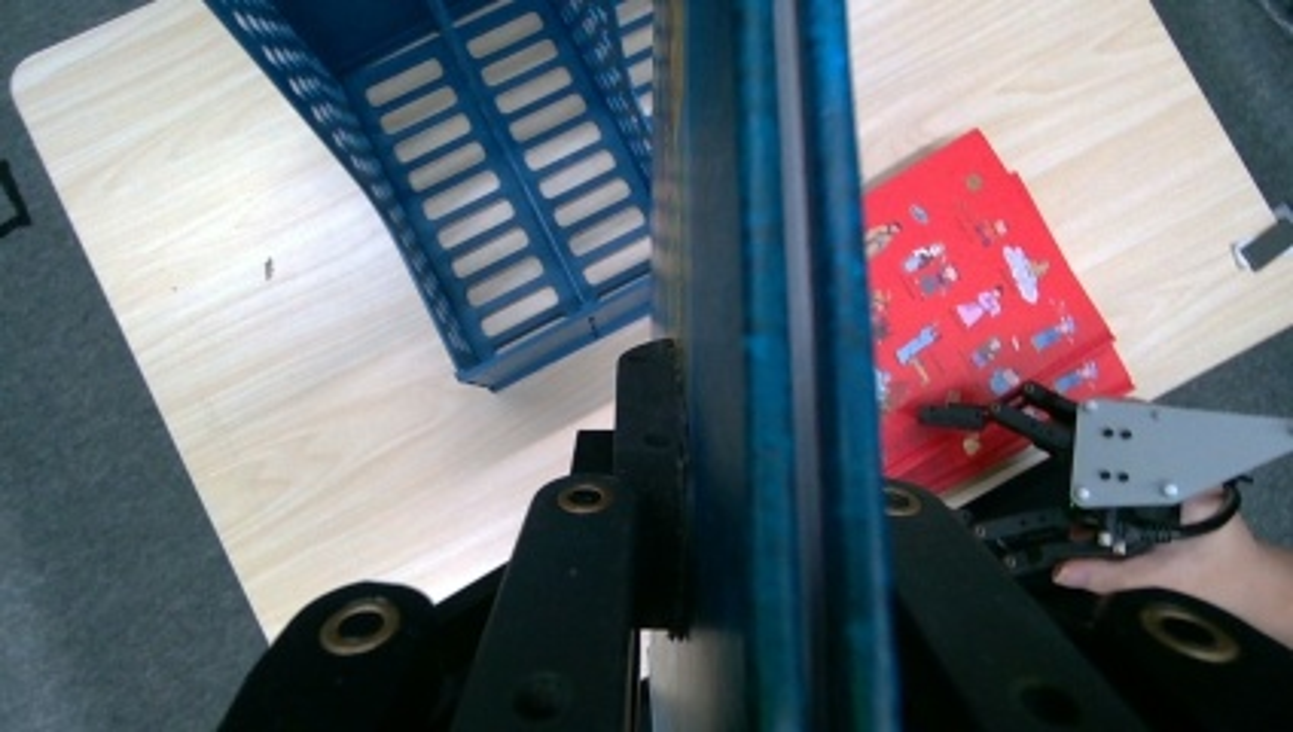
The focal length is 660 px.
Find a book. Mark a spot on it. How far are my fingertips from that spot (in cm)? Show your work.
Where the fingertips would meet: at (705, 404), depth ≈ 11.2 cm
Book: at (986, 315), depth ≈ 44.7 cm
Ahead = object depth − fingertip depth = 44.7 − 11.2 = 33.5 cm
Right of the fingertips ≈ 22.3 cm
Down from the fingertips ≈ -4.1 cm
Total distance = √(ahead² + right² + down²) = √(33.5² + 22.3² + (-4.1)²) = 40.5 cm
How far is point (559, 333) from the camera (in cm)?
40.0
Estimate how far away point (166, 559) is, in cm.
103.0
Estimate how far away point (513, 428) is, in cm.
47.0
